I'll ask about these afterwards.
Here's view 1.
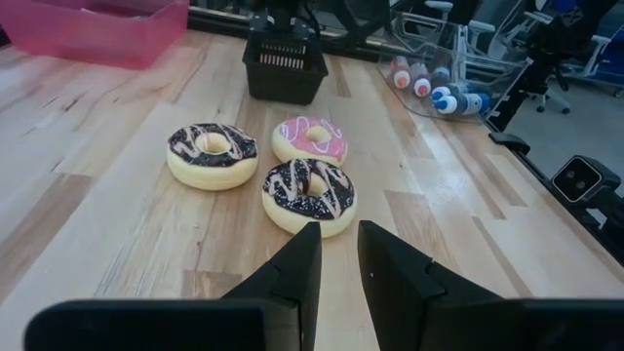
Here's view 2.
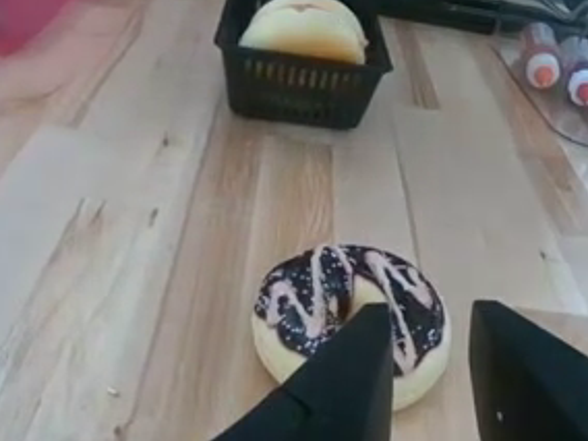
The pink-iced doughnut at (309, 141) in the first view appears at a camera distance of 32.9 centimetres.
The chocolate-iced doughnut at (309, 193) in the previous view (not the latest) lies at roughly 27.9 centimetres from the camera.
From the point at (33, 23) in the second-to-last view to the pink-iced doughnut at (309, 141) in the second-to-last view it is 39.1 centimetres.
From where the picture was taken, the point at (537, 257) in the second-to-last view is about 29.6 centimetres away.
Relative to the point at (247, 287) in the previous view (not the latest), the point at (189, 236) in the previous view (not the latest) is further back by 17.8 centimetres.
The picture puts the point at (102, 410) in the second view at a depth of 25.6 centimetres.
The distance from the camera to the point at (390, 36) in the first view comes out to 63.9 centimetres.
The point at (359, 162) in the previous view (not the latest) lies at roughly 36.9 centimetres from the camera.
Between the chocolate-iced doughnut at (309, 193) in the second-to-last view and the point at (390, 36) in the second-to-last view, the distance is 49.6 centimetres.
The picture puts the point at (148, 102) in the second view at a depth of 46.4 centimetres.
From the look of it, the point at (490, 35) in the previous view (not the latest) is 206.1 centimetres from the camera.
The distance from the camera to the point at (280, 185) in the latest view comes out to 39.9 centimetres.
